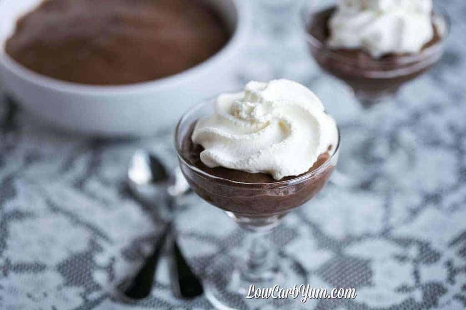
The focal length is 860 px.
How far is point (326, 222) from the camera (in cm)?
51.2
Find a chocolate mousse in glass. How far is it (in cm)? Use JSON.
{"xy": [254, 188], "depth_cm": 41.0}
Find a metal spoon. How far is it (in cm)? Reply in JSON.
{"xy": [150, 192], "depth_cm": 52.7}
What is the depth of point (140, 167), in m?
0.54
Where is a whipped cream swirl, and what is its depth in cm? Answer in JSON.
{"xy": [267, 130], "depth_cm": 41.7}
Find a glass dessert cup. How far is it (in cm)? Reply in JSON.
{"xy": [370, 93], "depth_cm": 55.8}
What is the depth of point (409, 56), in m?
0.51
